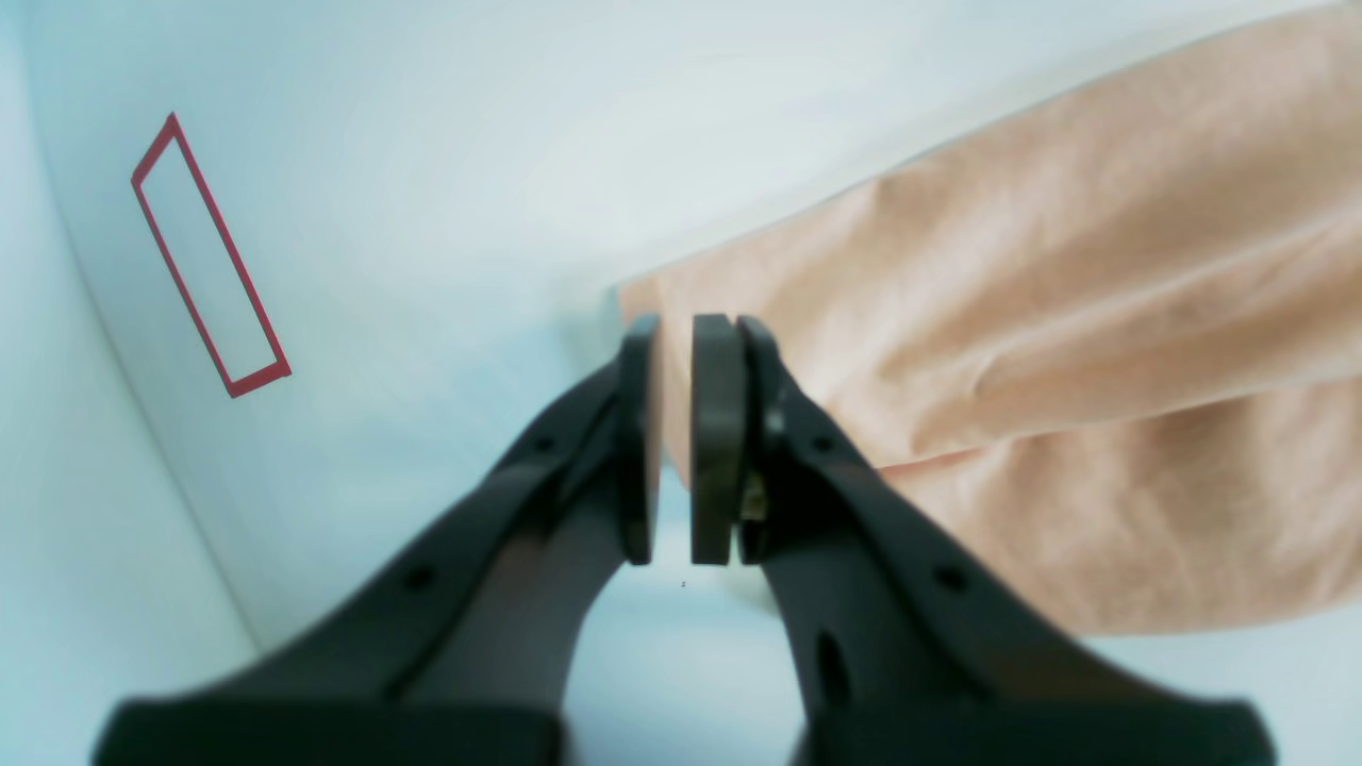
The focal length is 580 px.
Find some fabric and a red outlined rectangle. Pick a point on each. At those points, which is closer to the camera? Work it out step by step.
Fabric: at (1061, 306), depth ≈ 15.6 cm
Red outlined rectangle: at (238, 386), depth ≈ 39.1 cm
Depths: 15.6 < 39.1
Closer to the camera: fabric
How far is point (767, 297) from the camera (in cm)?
19.4
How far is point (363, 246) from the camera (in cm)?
29.8
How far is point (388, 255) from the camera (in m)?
0.291
